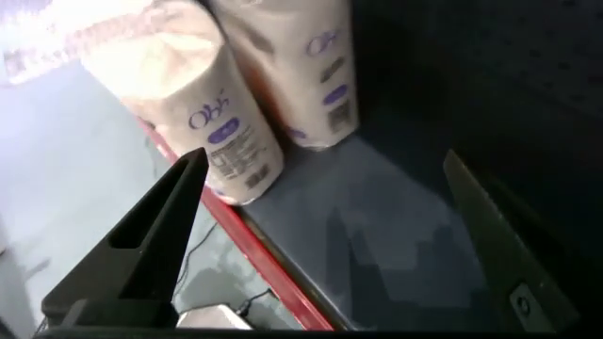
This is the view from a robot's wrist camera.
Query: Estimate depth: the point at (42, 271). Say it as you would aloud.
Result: one hundred twenty-three centimetres
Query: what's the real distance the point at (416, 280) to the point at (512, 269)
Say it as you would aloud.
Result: eighteen centimetres
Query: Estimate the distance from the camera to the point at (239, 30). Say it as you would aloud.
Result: twenty-two centimetres
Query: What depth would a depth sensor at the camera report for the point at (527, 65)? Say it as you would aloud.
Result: twenty-nine centimetres
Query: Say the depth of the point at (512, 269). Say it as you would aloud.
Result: eight centimetres
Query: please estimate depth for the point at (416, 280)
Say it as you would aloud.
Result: twenty-five centimetres
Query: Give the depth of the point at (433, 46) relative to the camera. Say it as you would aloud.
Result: thirty-five centimetres
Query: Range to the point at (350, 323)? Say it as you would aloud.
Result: twenty-four centimetres
